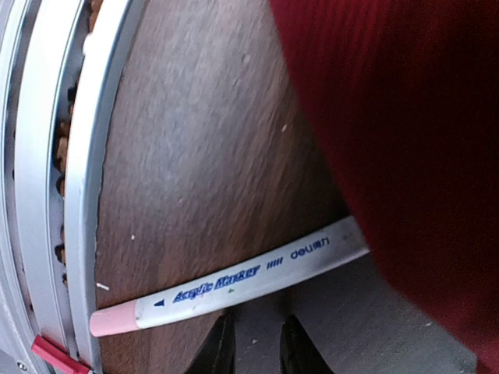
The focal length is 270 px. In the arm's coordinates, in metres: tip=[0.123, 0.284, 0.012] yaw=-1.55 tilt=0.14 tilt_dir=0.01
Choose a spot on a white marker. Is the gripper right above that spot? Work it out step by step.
White marker: at (234, 284)
Going straight down, the gripper lands at: (257, 320)
Error right in the image ≈ -0.007 m
Error up in the image ≈ 0.025 m
Image right, in the arm's axes = (cos(yaw), sin(yaw)) = (cos(-1.55), sin(-1.55)) = (0.021, -1.000)
Image up, in the arm's axes = (-sin(yaw), cos(yaw)) = (1.000, 0.021)
Move = error right × image right + error up × image up = -0.007 × (0.021, -1.000) + 0.025 × (1.000, 0.021) = (0.025, 0.008) m
Goal = tip + move = (0.123, 0.284) + (0.025, 0.008) = (0.148, 0.292) m
Distance to move = √(0.025² + 0.008²) = 0.026 m
Lined up (within 0.02 m)? 0.026 ≥ 0.02, so no
